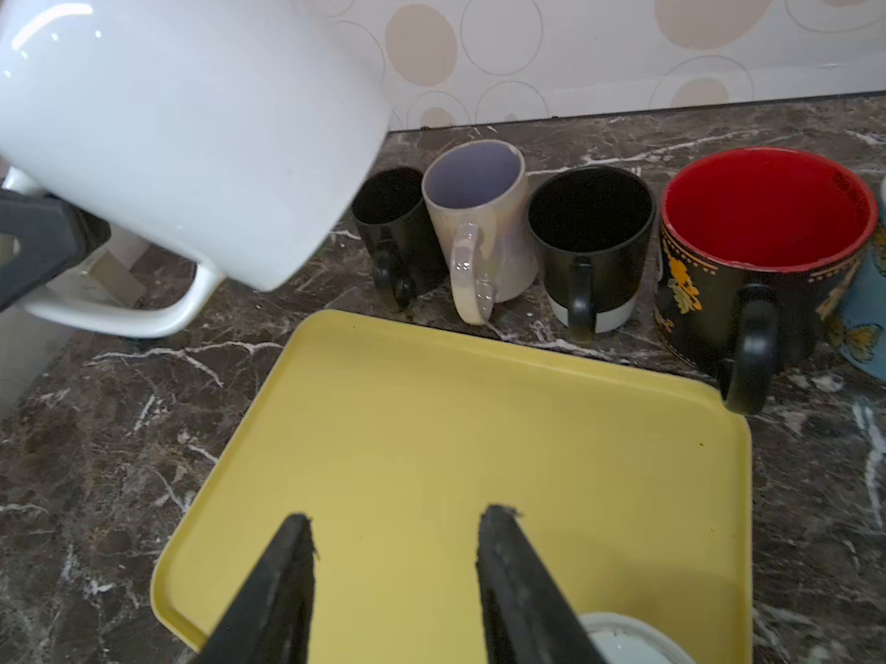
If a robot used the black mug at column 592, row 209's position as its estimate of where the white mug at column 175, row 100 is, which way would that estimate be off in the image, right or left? Right.
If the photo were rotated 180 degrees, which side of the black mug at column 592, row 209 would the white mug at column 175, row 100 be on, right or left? Right.
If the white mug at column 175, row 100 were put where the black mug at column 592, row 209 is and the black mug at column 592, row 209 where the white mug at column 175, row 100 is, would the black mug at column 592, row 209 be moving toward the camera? Yes.
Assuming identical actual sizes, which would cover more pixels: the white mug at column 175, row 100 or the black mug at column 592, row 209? The white mug.
